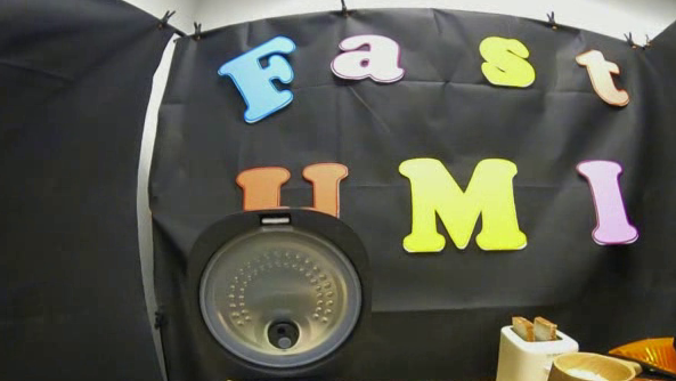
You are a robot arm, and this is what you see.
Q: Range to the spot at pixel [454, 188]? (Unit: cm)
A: I'd estimate 91.7 cm.
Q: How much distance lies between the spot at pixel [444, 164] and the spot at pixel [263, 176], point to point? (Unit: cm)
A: Around 47.4 cm.
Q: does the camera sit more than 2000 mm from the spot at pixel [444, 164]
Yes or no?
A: no
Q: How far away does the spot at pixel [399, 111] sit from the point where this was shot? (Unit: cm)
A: The spot at pixel [399, 111] sits about 99.4 cm away.
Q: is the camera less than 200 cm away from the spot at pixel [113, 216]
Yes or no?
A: yes
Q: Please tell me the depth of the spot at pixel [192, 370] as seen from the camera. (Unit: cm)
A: Close to 84.0 cm.
